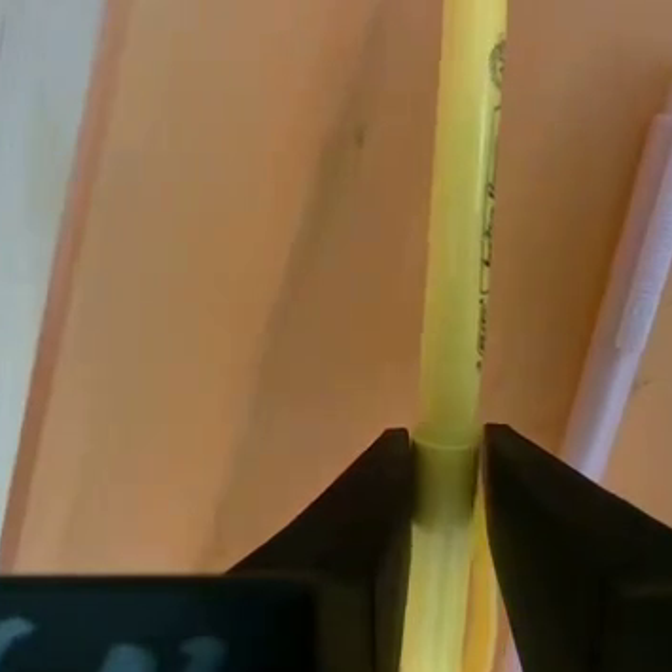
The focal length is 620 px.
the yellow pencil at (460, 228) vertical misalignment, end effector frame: up: 40 mm
